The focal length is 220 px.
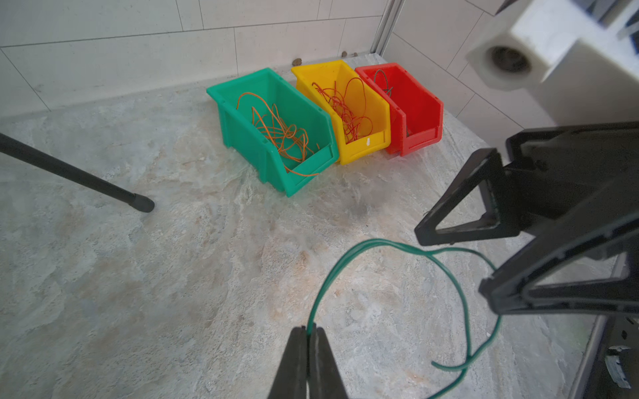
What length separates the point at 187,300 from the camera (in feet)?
0.82

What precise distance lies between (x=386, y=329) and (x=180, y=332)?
0.23 metres

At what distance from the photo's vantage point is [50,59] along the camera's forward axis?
0.32 m

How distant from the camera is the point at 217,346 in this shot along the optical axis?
23.4 cm

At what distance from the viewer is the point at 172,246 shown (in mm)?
275

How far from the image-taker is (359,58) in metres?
0.63

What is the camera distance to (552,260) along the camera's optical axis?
0.11 meters

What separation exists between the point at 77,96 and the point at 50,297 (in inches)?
12.37

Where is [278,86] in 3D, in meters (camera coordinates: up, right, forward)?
(0.191, -0.054, 0.369)

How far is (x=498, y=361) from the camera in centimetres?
28.4

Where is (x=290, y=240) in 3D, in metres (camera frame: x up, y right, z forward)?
(-0.041, -0.029, 0.310)

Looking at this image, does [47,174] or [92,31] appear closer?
[47,174]

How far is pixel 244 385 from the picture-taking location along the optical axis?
222mm

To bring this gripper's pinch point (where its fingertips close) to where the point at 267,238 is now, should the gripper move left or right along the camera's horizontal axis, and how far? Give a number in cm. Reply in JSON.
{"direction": "left", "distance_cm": 6.0}

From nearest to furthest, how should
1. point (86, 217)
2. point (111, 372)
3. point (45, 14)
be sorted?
1. point (111, 372)
2. point (86, 217)
3. point (45, 14)

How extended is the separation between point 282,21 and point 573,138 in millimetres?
542

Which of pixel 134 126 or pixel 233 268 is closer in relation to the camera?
pixel 233 268

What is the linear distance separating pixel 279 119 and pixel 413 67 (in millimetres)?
490

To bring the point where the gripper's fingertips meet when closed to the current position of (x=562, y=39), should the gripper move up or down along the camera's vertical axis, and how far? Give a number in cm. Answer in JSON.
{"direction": "up", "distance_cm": 11.5}

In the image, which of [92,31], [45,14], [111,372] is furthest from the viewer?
[92,31]

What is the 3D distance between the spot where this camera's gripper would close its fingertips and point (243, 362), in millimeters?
182

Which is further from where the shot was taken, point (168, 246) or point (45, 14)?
point (45, 14)

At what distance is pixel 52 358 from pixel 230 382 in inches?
6.45

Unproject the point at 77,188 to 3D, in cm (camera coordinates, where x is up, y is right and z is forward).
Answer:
(2.6, -30.1, 28.8)

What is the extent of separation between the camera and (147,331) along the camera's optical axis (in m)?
0.23

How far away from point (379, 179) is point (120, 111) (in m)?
0.45

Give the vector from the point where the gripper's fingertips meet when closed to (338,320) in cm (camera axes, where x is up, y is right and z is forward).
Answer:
(-7.6, 3.4, 17.5)
